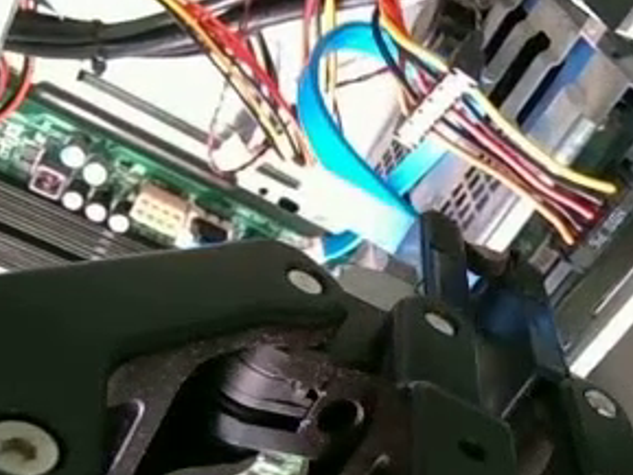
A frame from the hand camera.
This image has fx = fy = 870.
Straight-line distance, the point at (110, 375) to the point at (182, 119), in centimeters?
About 27.0 cm, straight-line.

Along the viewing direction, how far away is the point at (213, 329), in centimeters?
Roughly 9.6 cm from the viewpoint.

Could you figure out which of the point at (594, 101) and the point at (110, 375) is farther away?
The point at (594, 101) is further away.

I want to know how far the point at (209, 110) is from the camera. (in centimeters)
Roughly 34.3 cm from the viewpoint.

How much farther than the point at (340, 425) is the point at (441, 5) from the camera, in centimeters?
Roughly 18.6 cm.

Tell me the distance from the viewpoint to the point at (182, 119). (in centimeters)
The camera is 34.5 cm from the point at (182, 119).

